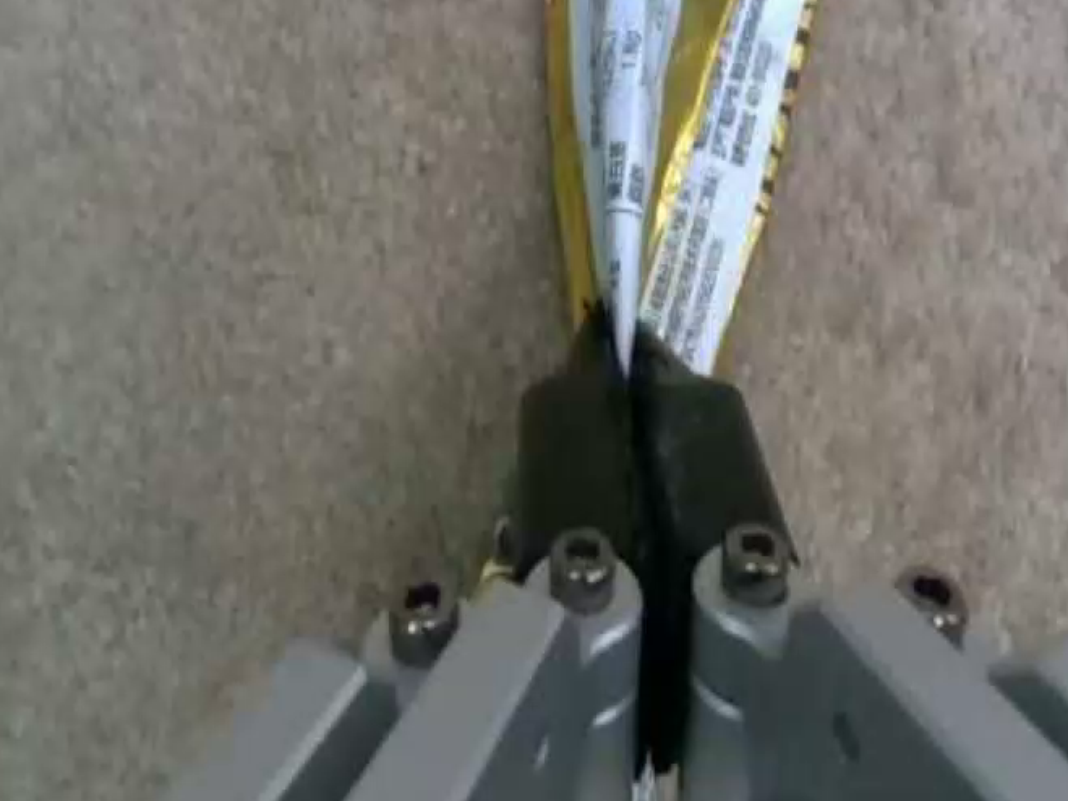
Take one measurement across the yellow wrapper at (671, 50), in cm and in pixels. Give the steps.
Real size ≈ 4.6 cm
Opposite edges: (547, 20), (796, 81)
Size in the image = √((796 - 547)² + (81 - 20)²) = 256 px
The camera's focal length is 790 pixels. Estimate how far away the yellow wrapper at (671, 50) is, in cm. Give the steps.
Depth = focal length × real size / size in the image = 790 × 4.6 / 256 = 14.2 cm
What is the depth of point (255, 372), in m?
0.130
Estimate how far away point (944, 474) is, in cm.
15.4
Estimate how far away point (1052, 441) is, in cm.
15.9
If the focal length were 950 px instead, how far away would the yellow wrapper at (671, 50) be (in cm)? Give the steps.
Depth = focal length × real size / size in the image = 950 × 4.6 / 256 = 17.1 cm
